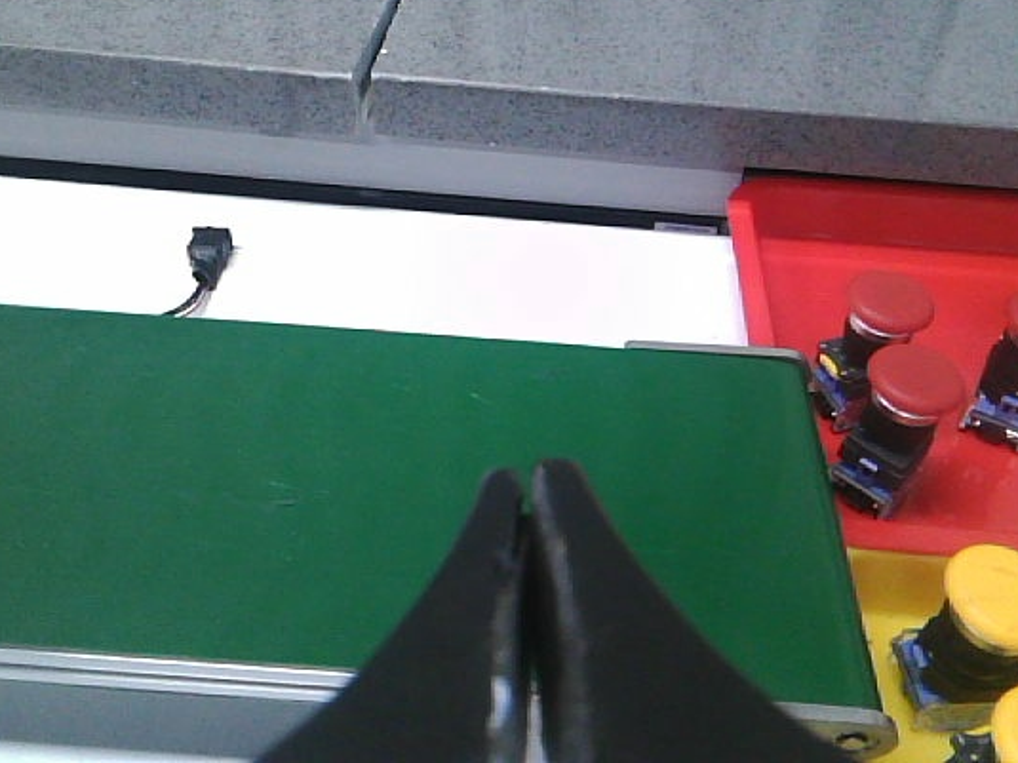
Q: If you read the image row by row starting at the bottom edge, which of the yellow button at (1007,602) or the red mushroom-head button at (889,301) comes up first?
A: The yellow button.
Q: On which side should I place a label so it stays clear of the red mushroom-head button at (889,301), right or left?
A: Left.
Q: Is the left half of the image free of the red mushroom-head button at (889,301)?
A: Yes.
